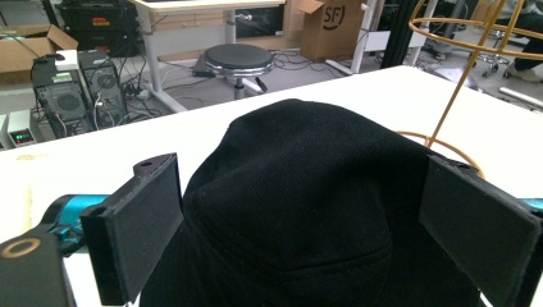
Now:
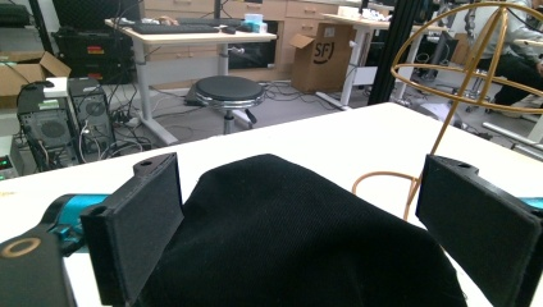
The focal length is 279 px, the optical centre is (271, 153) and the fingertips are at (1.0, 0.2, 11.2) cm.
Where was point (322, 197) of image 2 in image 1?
[351, 126]
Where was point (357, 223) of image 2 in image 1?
[384, 146]
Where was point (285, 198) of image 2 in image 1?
[317, 129]
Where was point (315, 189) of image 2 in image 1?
[344, 120]
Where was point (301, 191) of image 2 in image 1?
[331, 122]
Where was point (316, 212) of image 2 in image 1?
[347, 138]
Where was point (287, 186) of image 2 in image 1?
[317, 119]
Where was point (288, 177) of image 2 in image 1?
[318, 111]
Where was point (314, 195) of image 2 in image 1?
[343, 124]
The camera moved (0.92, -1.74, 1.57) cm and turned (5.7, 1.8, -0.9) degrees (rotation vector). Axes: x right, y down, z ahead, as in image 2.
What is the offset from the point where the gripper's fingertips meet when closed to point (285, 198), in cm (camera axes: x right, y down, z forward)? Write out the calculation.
Same point in image 1: (317, 129)
Lens distortion: small
Without the rotation = (317, 129) rotated by (-5.7, -1.8, 0.9) degrees = (308, 158)
Shift in y = 158 - 198 = -40 px
Pixels from centre = 158 - 153 = 5 px
Depth = (focal length · move down - pixels from centre · move ahead) / shift = (279 · (-1.74) - 5 · 1.57) / (-40) = (-485.46 - 7.85) / (-40) = -493.31 / (-40) = 12.3 cm
Right of the camera = (x - centre x) · depth / focal length = (285 - 271) · 12.3 / 279 = 0.6 cm
Down from the camera = (y - centre y) · depth / focal length = (198 - 153) · 12.3 / 279 = 2.0 cm
From the fingertips = (right, down, depth) - fingertips = (0.6, 2.0, 12.3) - (1.0, 0.2, 11.2) = (-0.4, 1.8, 1.1) cm
Between the fingers? no
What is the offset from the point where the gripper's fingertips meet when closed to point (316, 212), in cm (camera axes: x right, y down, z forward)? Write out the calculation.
Same point in image 1: (347, 138)
Lens distortion: small
Without the rotation = (347, 138) rotated by (-5.7, -1.8, 0.9) degrees = (338, 167)
Shift in y = 167 - 212 = -45 px
Pixels from centre = 167 - 153 = 14 px
Depth = (focal length · move down - pixels from centre · move ahead) / shift = (279 · (-1.74) - 14 · 1.57) / (-45) = (-485.46 - 21.98) / (-45) = -507.44 / (-45) = 11.3 cm
Right of the camera = (x - centre x) · depth / focal length = (316 - 271) · 11.3 / 279 = 1.8 cm
Down from the camera = (y - centre y) · depth / focal length = (212 - 153) · 11.3 / 279 = 2.4 cm
From the fingertips = (right, down, depth) - fingertips = (1.8, 2.4, 11.3) - (1.0, 0.2, 11.2) = (0.8, 2.2, 0.1) cm
Between the fingers? no
